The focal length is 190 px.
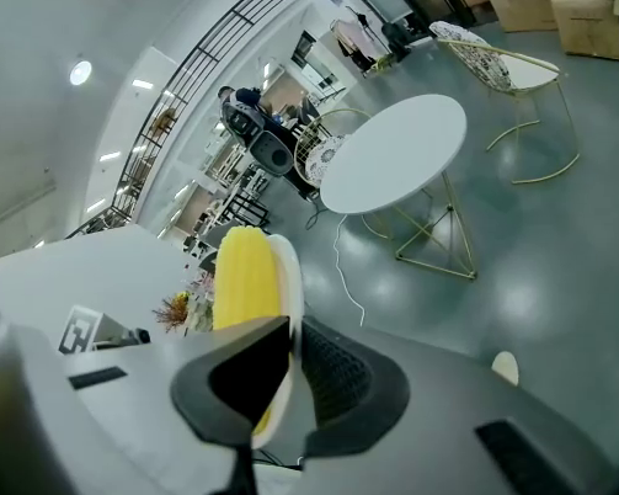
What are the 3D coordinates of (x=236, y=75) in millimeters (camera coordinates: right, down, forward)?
(-1778, -4260, 3331)

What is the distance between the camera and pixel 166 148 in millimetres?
3526

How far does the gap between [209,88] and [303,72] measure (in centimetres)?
306.9

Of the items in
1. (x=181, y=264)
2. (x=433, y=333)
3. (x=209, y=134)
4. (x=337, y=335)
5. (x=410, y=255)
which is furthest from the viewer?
(x=209, y=134)

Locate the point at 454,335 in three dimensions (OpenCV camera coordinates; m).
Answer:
(0.591, 0.368, 0.629)

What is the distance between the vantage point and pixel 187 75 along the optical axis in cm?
287.3

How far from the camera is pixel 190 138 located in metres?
3.647

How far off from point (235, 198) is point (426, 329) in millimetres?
2983

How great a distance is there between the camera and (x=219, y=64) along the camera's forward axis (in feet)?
9.297

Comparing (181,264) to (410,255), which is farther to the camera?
(181,264)

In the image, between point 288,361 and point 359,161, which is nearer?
point 288,361

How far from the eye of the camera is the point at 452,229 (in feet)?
2.691

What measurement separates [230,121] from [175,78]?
13.331ft

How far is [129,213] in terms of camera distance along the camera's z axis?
13.880 ft

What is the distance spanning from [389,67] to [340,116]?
1.521m

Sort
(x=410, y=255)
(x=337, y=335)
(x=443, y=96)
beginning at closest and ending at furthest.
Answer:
(x=337, y=335)
(x=443, y=96)
(x=410, y=255)

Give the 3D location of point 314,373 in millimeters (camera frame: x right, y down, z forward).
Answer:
(3, 73, 98)

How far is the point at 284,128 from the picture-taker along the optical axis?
1541 millimetres

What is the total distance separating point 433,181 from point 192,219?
582.5cm

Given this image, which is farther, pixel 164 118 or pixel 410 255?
pixel 164 118

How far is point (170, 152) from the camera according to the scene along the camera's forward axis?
143.04 inches

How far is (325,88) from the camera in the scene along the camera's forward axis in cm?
463.8

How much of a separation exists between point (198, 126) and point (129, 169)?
2.453 m
